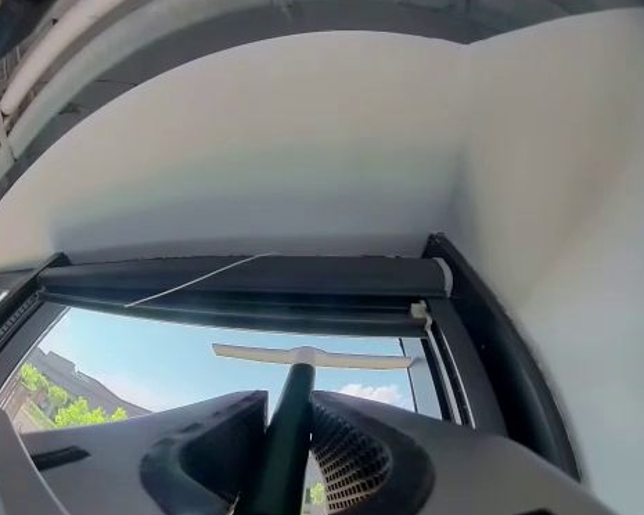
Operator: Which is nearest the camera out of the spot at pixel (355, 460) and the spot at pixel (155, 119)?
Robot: spot at pixel (355, 460)
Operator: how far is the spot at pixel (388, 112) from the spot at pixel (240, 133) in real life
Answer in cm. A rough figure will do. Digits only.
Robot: 18
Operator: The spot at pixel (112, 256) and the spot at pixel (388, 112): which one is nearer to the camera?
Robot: spot at pixel (388, 112)
